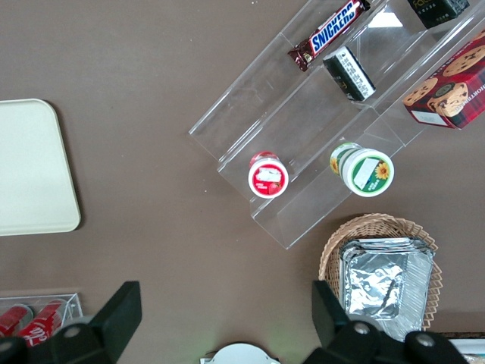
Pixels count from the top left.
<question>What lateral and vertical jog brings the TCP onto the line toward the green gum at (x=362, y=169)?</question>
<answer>5.6 inches to the right and 1.8 inches up.</answer>
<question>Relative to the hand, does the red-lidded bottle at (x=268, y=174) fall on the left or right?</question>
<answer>Right.</answer>
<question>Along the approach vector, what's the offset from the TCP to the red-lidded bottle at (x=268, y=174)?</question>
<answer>9.9 inches.</answer>
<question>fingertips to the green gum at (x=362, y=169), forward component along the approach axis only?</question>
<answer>7.3 inches.</answer>
